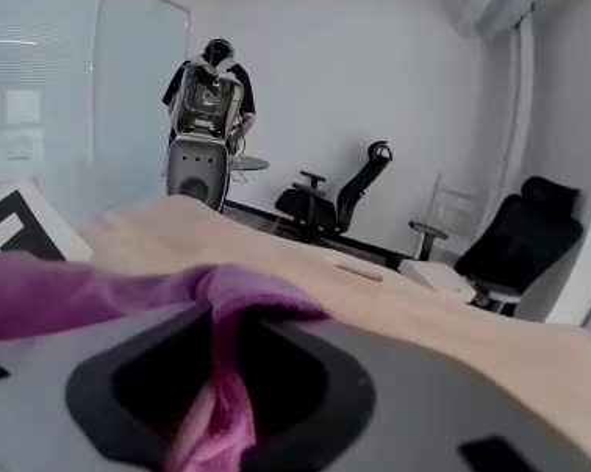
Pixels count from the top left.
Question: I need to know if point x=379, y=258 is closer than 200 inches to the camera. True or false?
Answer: True

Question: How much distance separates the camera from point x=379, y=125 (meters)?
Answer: I'd estimate 1.948 meters.

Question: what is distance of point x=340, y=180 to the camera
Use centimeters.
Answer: Approximately 222.2 centimeters.

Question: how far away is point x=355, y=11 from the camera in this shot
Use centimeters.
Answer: It's 162.0 centimeters away.

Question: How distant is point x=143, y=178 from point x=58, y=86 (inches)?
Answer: They're about 51.2 inches apart.

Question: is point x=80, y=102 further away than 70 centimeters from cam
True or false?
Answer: True

